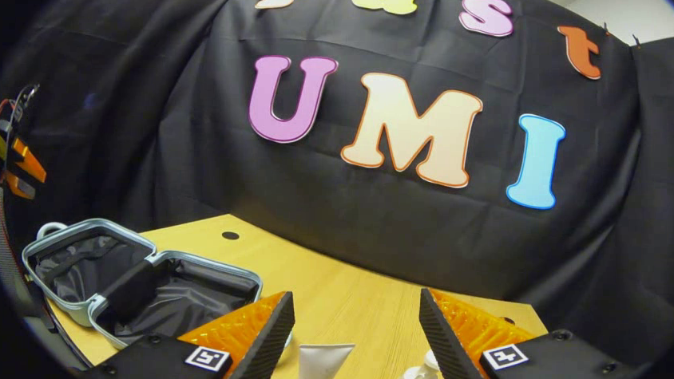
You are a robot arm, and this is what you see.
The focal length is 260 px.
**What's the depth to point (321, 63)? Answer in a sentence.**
It's 760 millimetres away.

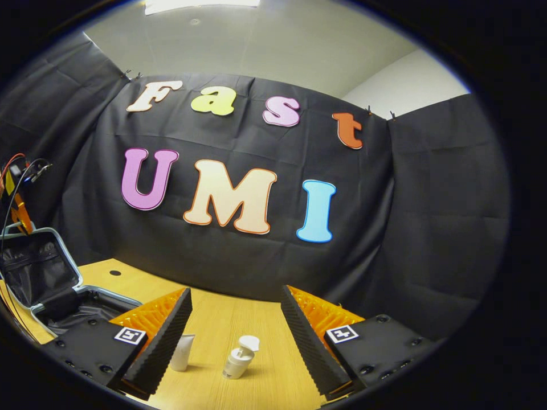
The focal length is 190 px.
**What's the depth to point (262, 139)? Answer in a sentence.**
It's 959 millimetres away.

